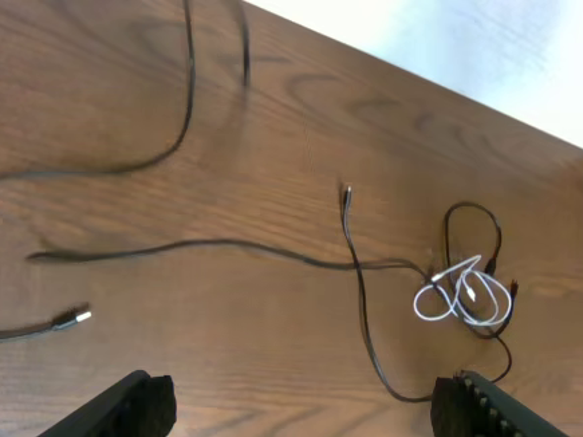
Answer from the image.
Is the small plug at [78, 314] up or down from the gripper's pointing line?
Down
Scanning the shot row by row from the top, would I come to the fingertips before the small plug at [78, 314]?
No
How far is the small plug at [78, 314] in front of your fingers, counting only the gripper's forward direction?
28.4 cm
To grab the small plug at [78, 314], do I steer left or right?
Left
